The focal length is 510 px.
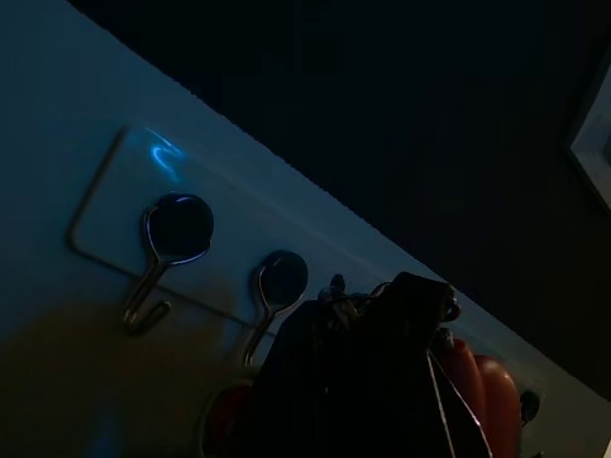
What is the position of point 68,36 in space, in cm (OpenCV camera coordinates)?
(-6.5, -5.3, 13.9)

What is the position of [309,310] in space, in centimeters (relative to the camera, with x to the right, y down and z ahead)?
(0.1, 1.7, 10.2)

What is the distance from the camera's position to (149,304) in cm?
15.8

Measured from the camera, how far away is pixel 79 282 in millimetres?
146

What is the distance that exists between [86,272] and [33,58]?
0.060m

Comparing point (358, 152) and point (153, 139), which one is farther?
point (358, 152)

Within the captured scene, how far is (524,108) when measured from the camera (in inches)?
11.77

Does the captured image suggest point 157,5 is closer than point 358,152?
Yes

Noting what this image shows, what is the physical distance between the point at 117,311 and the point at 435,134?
17.4 cm

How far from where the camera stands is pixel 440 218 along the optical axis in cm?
26.4

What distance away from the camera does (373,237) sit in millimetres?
228

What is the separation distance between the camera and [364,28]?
214 mm

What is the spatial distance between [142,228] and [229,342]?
52mm

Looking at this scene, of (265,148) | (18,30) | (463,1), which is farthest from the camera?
(463,1)

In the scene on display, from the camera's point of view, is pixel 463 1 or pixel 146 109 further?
pixel 463 1

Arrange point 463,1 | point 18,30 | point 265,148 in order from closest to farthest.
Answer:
point 18,30 → point 265,148 → point 463,1

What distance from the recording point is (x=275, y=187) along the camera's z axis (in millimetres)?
188

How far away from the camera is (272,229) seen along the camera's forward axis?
0.187 meters

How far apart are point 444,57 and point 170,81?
5.78 inches

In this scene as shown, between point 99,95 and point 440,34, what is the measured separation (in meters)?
0.168

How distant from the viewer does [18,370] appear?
0.139m

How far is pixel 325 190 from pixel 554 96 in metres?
0.197

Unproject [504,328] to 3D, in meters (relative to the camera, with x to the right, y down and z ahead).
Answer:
(0.127, 0.063, 0.318)
